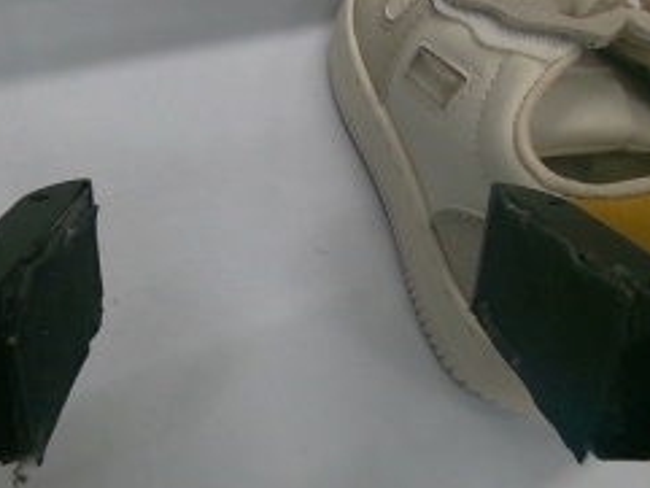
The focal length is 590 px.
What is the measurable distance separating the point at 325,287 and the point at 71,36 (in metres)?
0.12

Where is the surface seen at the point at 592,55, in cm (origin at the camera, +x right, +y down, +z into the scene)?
(6.2, -4.5, 14.5)

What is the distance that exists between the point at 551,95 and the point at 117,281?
0.11 m

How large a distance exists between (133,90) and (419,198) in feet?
0.31

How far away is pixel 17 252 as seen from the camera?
0.07m

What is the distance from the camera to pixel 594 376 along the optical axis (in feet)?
0.27

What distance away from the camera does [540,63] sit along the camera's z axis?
0.440 ft

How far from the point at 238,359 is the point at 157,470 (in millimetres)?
31

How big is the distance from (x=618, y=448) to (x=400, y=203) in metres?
0.09

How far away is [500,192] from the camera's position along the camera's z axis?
9.9cm

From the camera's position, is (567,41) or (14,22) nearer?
(567,41)

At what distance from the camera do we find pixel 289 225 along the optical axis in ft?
0.55

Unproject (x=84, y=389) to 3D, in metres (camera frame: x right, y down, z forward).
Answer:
(-0.055, 0.033, 0.128)

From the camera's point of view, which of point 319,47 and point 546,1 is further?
point 319,47

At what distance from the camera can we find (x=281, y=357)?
146 mm

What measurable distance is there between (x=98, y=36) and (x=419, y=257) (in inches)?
4.91

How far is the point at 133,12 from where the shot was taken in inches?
7.63

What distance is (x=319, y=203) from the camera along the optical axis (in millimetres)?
174

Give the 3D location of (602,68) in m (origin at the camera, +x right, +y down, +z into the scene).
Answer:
(0.065, -0.042, 0.146)

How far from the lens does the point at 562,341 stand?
8.6 centimetres

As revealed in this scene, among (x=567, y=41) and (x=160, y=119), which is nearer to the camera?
(x=567, y=41)

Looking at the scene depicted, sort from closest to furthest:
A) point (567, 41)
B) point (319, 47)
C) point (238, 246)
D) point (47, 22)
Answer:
1. point (567, 41)
2. point (238, 246)
3. point (47, 22)
4. point (319, 47)

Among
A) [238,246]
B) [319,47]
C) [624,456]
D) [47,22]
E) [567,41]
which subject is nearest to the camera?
[624,456]
